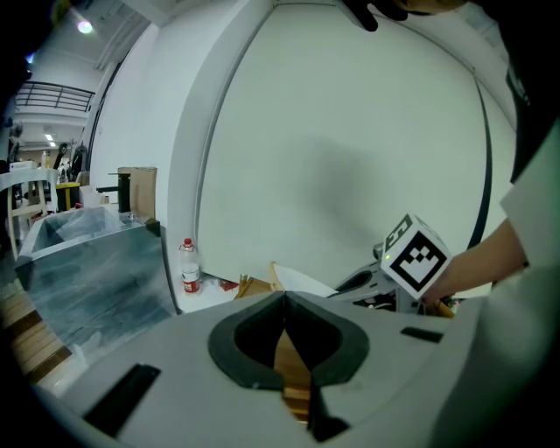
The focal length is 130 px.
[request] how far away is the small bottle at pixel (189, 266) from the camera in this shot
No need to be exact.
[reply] About 53 centimeters.
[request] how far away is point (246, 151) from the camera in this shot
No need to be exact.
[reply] About 51 centimeters.
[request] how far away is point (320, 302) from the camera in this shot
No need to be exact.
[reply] About 8 centimeters.
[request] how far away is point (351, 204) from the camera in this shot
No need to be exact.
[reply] About 49 centimeters.
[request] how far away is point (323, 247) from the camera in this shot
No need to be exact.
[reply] About 54 centimeters.
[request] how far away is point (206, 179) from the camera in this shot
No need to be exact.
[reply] About 55 centimeters.
